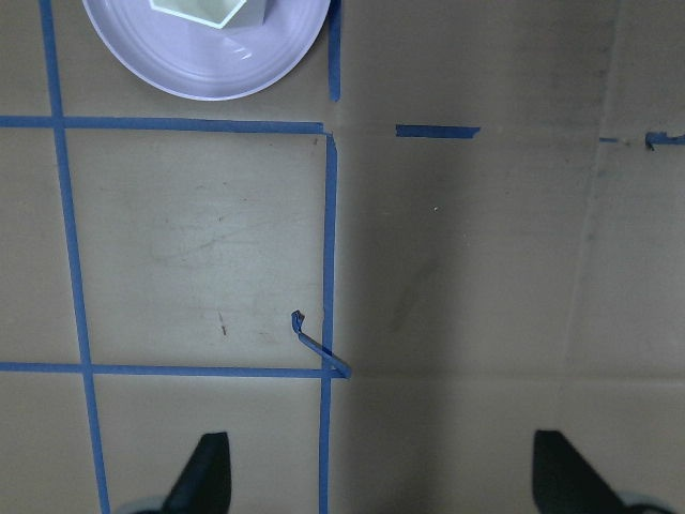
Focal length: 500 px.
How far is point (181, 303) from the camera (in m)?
0.479
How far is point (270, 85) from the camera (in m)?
0.425
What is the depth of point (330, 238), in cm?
46.3
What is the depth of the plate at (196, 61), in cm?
39.6
